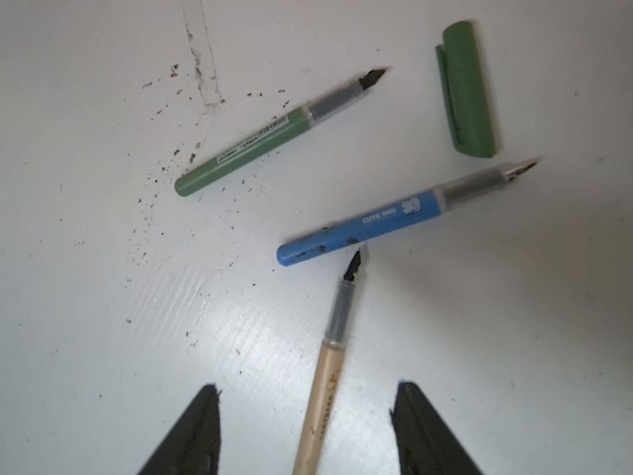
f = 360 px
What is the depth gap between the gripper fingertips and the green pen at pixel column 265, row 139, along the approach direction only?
11.3 centimeters
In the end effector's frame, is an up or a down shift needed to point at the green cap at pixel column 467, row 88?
up
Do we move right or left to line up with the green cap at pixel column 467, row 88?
right
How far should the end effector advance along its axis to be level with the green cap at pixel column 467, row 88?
10.0 centimeters
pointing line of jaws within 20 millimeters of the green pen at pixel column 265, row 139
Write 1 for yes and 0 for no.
0
